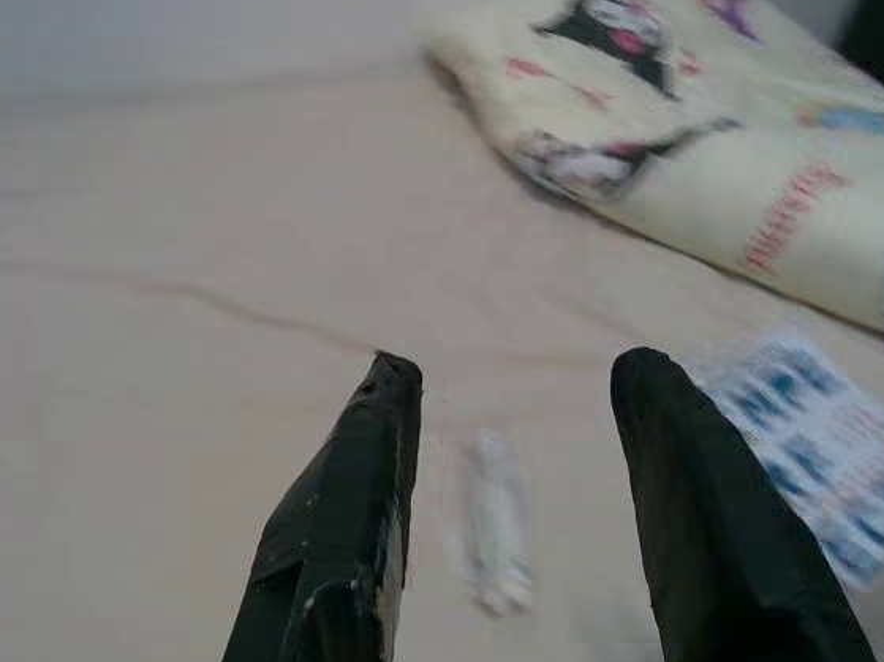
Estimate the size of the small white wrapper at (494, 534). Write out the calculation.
Actual size ~ 14.2 cm
Opposite edges: (483, 433), (503, 616)
Size in the image = sqrt((503 - 483)**2 + (616 - 433)**2) = 184 px
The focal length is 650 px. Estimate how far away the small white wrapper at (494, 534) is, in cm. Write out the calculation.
Distance = focal length * actual size / size in the image = 650 * 14.2 / 184 = 50.2 cm
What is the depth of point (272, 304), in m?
0.640
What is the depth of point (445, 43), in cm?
94.8
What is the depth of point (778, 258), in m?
0.670
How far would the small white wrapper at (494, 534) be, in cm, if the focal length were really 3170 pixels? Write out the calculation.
Distance = focal length * actual size / size in the image = 3170 * 14.2 / 184 = 244.6 cm
